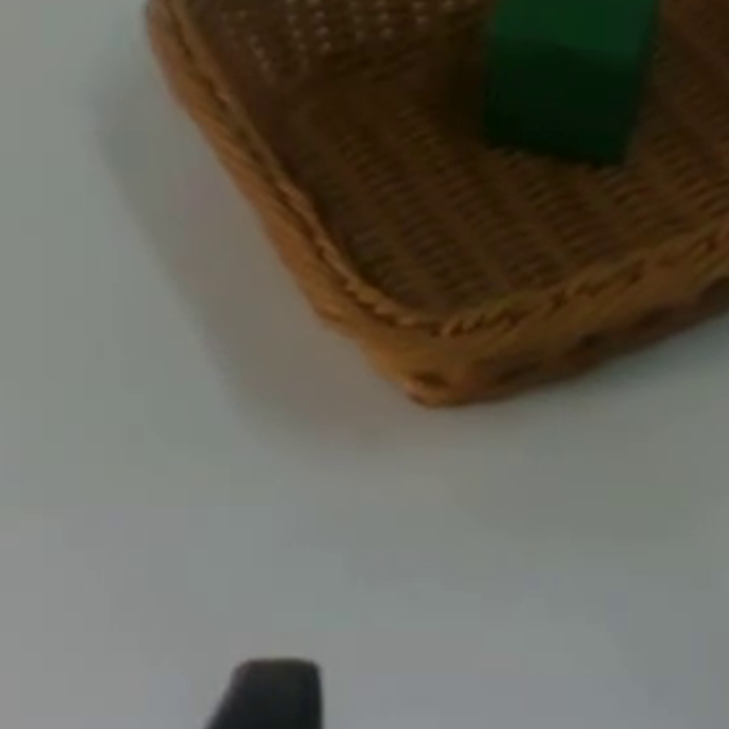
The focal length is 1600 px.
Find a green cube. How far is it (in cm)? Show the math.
Location: (573, 24)
Endpoints: (488, 40), (648, 64)
Apparent span = sqrt((648 - 488)^2 + (64 - 40)^2) = 162 px
True span ≈ 5.1 cm
Distance from the camera = focal length * true span / apparent span = 1600 * 5.1 / 162 = 50.4 cm
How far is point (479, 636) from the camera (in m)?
0.439
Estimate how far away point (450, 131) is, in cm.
54.9
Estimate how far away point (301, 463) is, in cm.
47.6
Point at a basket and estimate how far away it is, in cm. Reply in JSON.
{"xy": [487, 273], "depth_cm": 50.6}
